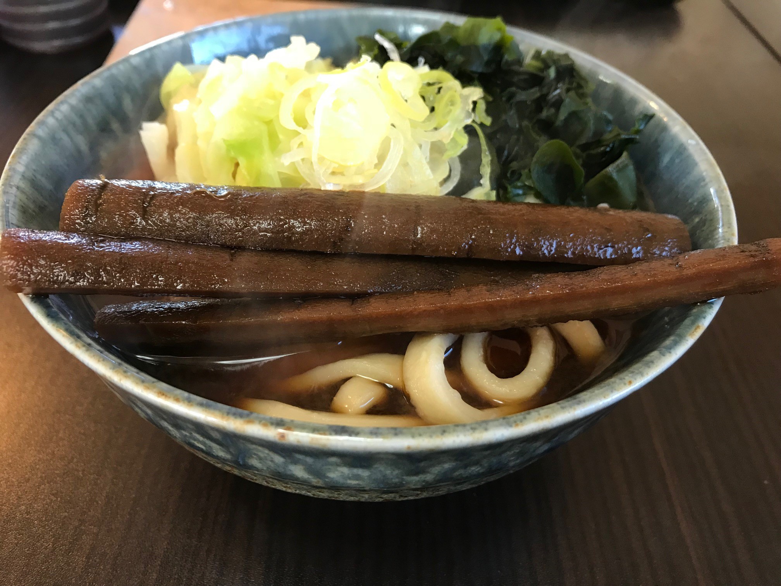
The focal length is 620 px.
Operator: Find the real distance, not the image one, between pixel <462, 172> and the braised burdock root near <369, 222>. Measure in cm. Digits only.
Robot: 5.3
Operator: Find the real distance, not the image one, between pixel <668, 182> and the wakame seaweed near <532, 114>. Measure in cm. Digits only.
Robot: 4.8
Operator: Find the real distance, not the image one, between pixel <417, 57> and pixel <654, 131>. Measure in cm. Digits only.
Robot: 8.2
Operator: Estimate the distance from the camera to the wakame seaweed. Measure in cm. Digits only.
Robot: 20.1
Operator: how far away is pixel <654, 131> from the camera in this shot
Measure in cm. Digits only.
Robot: 18.4
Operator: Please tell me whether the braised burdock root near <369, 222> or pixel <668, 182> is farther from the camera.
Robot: pixel <668, 182>
